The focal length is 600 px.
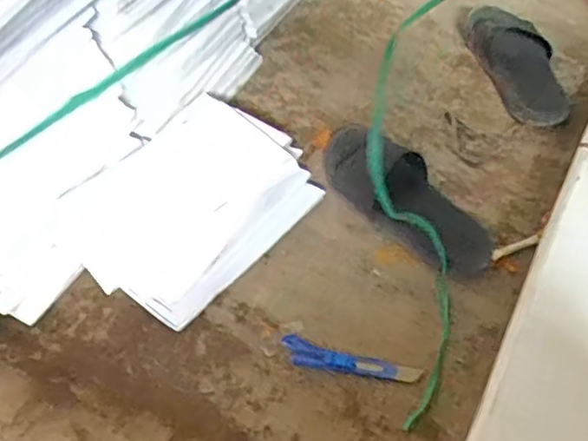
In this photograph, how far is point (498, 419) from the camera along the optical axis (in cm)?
63.6

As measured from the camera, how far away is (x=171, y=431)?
0.646 metres

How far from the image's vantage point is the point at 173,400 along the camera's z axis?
2.182 ft

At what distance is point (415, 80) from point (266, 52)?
0.255 meters

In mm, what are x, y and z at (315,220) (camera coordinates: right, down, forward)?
(29, 1, 811)

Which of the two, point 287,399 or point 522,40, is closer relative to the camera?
point 287,399

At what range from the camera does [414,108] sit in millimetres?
960

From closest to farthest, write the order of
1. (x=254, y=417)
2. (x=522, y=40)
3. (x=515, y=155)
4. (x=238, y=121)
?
(x=254, y=417), (x=238, y=121), (x=515, y=155), (x=522, y=40)

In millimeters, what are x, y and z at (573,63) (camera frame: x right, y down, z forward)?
(478, -267, 1028)

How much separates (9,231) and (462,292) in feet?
1.797

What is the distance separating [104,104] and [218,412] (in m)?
0.402

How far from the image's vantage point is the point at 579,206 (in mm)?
760

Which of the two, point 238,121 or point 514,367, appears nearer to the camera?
point 514,367

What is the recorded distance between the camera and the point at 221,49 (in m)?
0.943

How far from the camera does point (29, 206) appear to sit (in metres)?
0.729

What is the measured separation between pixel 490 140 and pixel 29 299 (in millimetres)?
676

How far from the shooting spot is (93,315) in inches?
29.17

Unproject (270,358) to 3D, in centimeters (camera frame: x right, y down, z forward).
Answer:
(-2.8, 16.0, 69.8)

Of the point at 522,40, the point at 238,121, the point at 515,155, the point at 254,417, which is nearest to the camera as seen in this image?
the point at 254,417

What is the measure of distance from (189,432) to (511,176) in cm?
56.7

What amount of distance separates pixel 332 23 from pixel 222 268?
0.579 m

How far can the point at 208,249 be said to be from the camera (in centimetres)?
71.9

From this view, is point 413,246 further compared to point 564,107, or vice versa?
point 564,107
